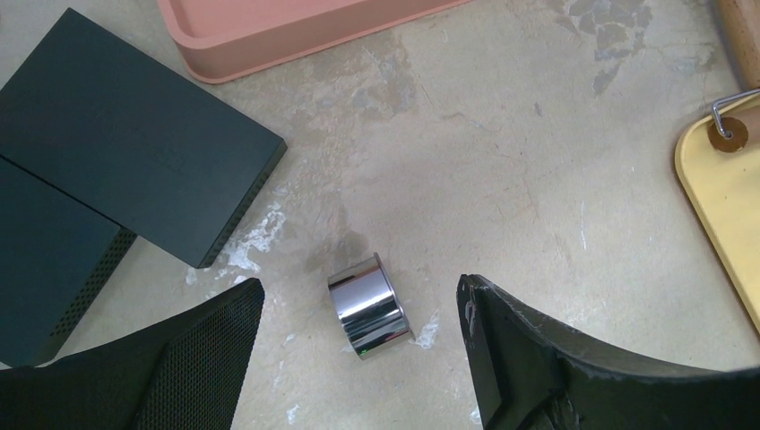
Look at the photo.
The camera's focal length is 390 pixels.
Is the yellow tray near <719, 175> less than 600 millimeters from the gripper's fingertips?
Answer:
Yep.
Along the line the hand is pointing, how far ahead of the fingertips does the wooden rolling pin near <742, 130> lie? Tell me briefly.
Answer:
About 174 millimeters along the axis.
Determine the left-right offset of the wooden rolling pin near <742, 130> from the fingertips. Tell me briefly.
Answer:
294 millimeters right.
